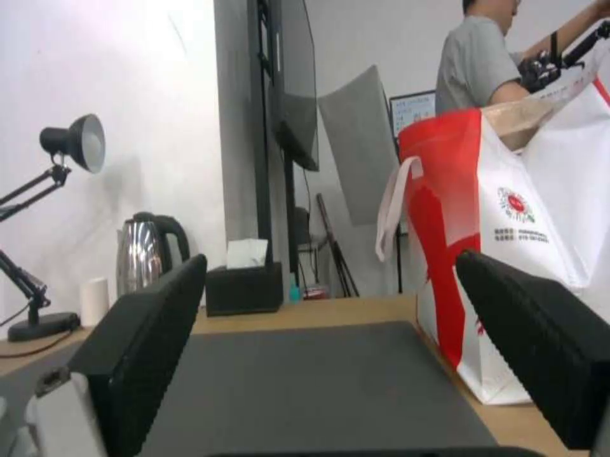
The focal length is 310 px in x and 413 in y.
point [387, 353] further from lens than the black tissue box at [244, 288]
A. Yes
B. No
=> B. No
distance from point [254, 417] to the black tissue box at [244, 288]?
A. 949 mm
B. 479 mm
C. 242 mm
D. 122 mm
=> B. 479 mm
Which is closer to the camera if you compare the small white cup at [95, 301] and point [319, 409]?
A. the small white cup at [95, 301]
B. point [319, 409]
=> B. point [319, 409]
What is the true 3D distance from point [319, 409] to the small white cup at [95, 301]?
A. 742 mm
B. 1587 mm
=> A. 742 mm
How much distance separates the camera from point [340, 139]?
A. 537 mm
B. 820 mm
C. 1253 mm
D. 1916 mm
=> D. 1916 mm
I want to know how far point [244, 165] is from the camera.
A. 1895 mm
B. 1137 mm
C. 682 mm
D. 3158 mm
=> B. 1137 mm
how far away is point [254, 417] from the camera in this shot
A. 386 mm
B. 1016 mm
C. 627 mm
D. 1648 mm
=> A. 386 mm
